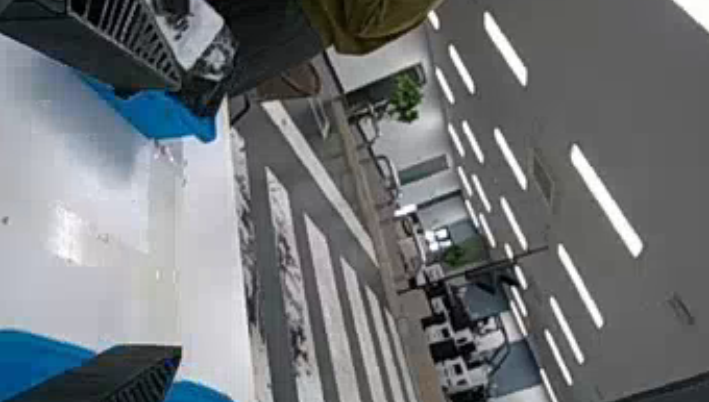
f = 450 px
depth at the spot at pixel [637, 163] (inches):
144.2
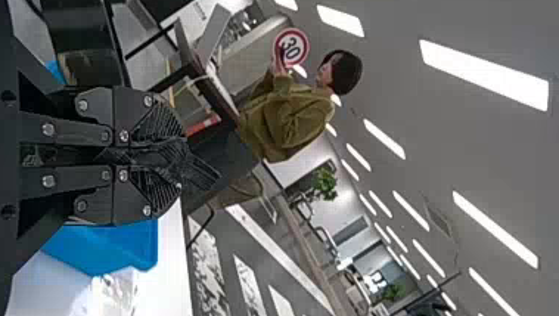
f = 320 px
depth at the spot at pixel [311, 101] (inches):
59.5
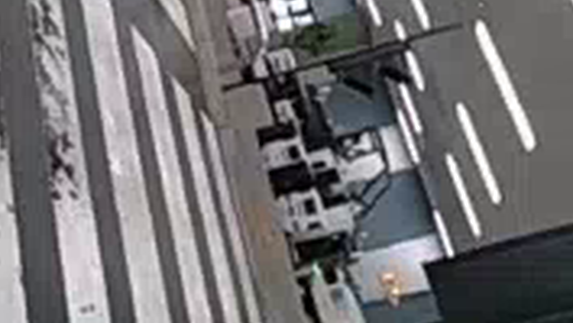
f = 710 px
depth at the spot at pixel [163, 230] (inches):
160.4
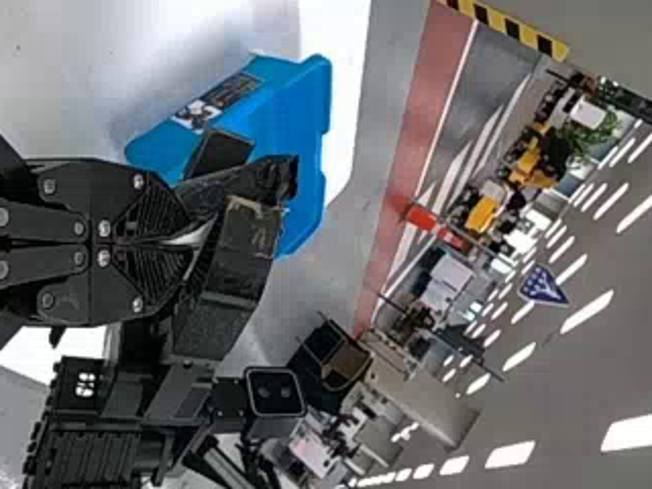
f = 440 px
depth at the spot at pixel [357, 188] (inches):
136.1
